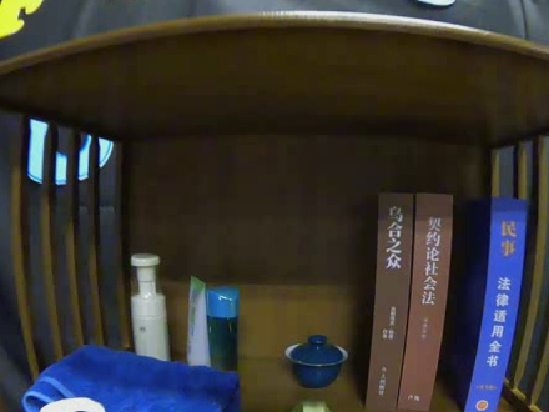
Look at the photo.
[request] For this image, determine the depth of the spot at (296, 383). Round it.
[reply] 46 cm
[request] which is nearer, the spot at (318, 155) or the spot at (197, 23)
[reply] the spot at (197, 23)
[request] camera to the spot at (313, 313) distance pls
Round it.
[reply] 56 cm
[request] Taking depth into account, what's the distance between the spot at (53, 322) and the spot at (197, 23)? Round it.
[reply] 36 cm
